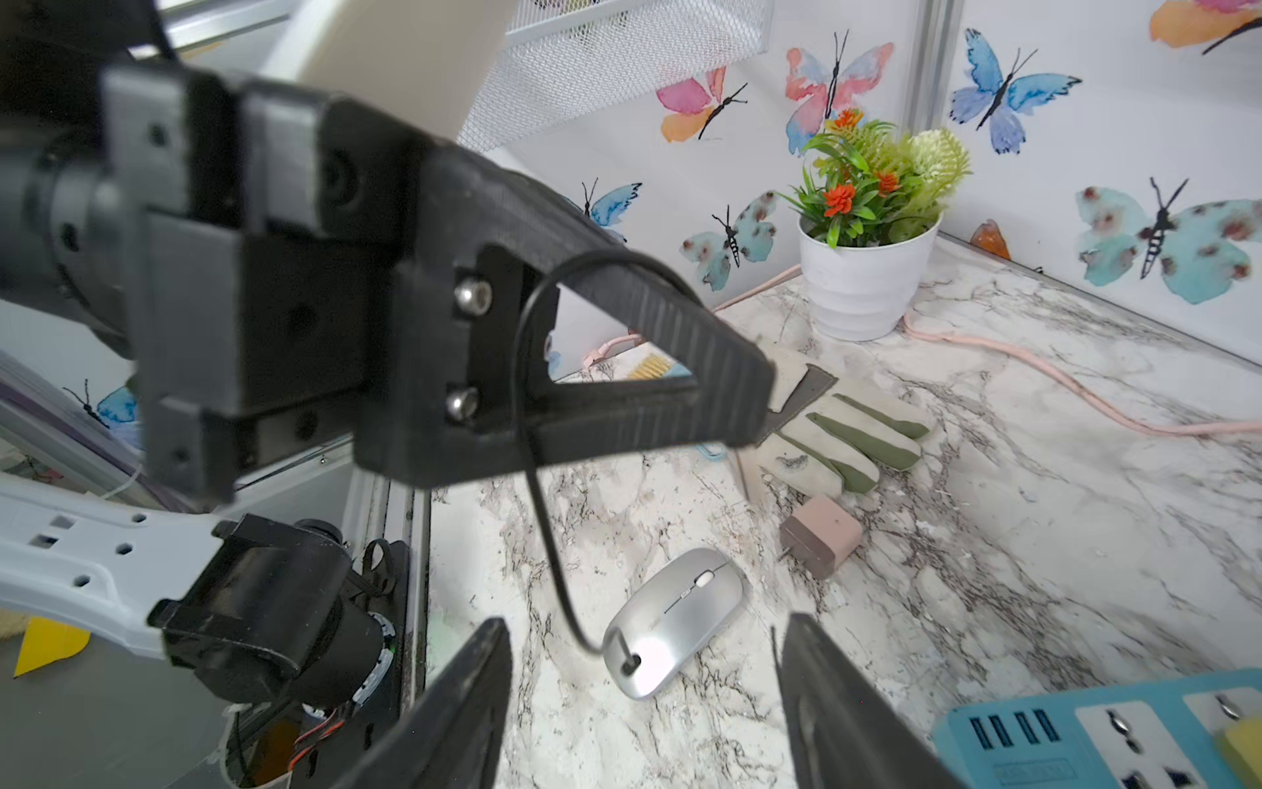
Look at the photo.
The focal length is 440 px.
The potted plant at (x=869, y=198) and the blue power strip at (x=1084, y=738) are 14 inches apart.
The longest visible dimension of the grey oval wireless mouse is 4 inches.
The potted plant is approximately 5 inches in width.
For the grey oval wireless mouse versus the potted plant, closer to the camera is the grey oval wireless mouse.
